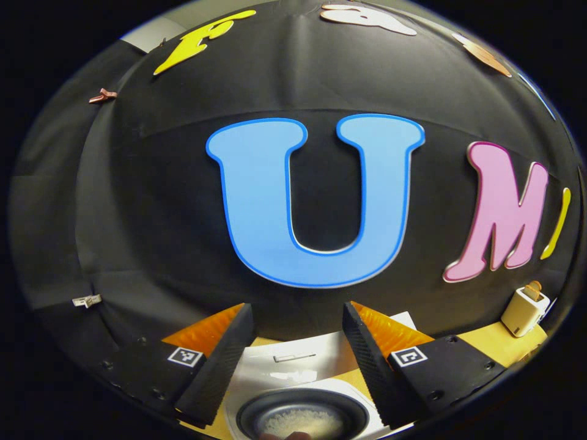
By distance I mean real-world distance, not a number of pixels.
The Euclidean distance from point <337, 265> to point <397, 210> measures 14 centimetres.
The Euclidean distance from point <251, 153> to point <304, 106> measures 11 centimetres.
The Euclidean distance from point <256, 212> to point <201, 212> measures 11 centimetres.
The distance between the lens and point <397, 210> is 27 centimetres.
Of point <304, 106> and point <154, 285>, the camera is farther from point <154, 285>.
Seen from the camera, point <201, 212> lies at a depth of 33 centimetres.
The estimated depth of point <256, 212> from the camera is 31 centimetres.
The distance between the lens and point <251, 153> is 28 centimetres.
